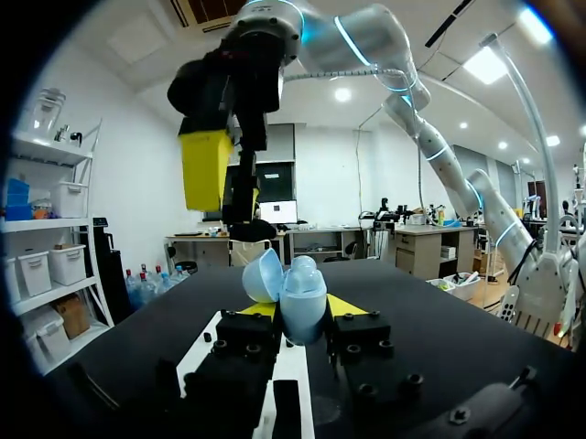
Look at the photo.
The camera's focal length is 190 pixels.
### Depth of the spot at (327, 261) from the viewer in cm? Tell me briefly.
212.3 centimeters or so.

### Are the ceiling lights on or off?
They are on.

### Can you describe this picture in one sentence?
A gripper is seen over a dark table in a bright white workshop or lab, with a white robot arm arching overhead and shelves and desks in the background.

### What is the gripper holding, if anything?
It is holding a small, rounded, pale blue object that looks like an earbud case.

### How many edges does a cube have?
A cube has 12 edges.

